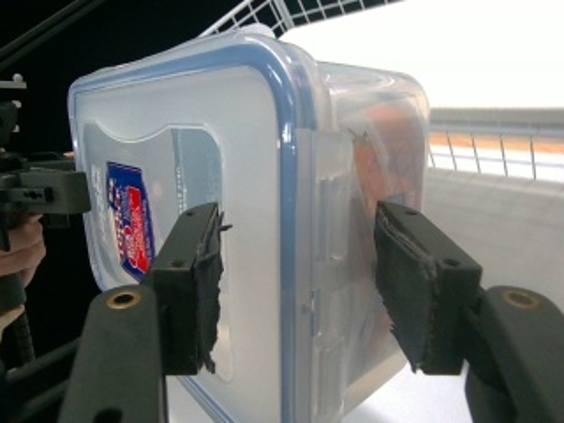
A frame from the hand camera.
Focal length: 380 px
Distance from camera to the point at (x=399, y=104): does it exceed 20cm?
1: No
2: Yes
1
Need depth of the container at (x=245, y=150) from the camera.
1: 21.1cm
2: 101.7cm
3: 46.4cm
4: 9.6cm
4
Which has the larger distance to the camera, the point at (x=85, y=148) or the point at (x=319, y=279)?
1: the point at (x=319, y=279)
2: the point at (x=85, y=148)
2
how far away is the point at (x=282, y=346) from the camera in this shot
1: 9.2cm
2: 13.2cm
1
Judging from the image, how far is the point at (x=85, y=148) from the container at (x=245, y=150)?
1: 9.2cm
2: 18.0cm
2
Say the depth of the point at (x=281, y=242).
1: 5.8cm
2: 3.8cm
3: 8.9cm
3
How much is the distance from the point at (x=399, y=104) to the point at (x=319, y=279)?
1: 5.5cm
2: 2.9cm
1
How far from the point at (x=282, y=346) is the point at (x=240, y=127)?
1: 8.7cm
2: 5.5cm
2
